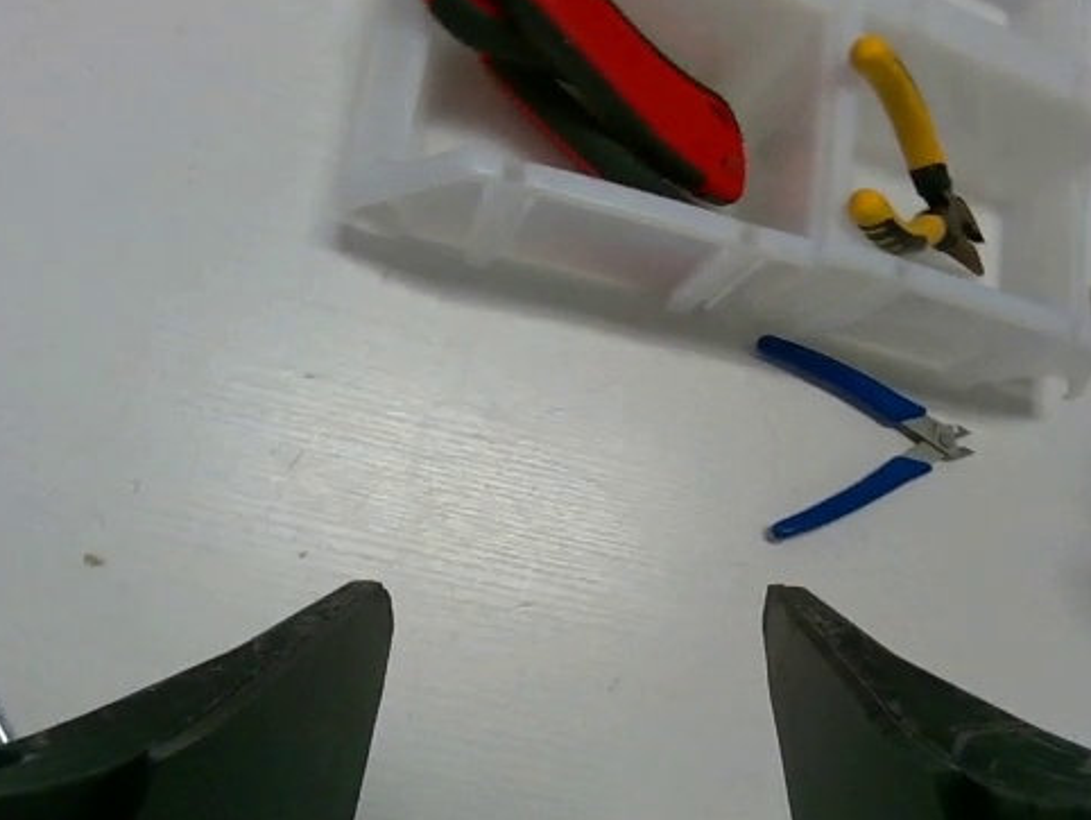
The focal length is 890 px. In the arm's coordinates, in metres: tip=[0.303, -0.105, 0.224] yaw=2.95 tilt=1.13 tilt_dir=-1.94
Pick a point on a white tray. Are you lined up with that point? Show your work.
White tray: pixel (449, 168)
Where the gripper would land if lowered vertically: (404, 657)
Error right in the image ≈ -0.005 m (measured in the arm's xy plane; from this camera angle, the point appears right of the landing spot)
Error up in the image ≈ 0.161 m
Image right, in the arm's axes = (cos(yaw), sin(yaw)) = (cos(2.95), sin(2.95)) = (-0.982, 0.190)
Image up, in the arm's axes = (-sin(yaw), cos(yaw)) = (-0.190, -0.982)
Move = error right × image right + error up × image up = -0.005 × (-0.982, 0.190) + 0.161 × (-0.190, -0.982) = (-0.026, -0.159) m
Target = tip + move = (0.303, -0.105) + (-0.026, -0.159) = (0.277, -0.264) m
Distance to move = √((-0.026)² + (-0.159)²) = 0.161 m
Lined up (within 0.02 m)? 0.161 ≥ 0.02, so no
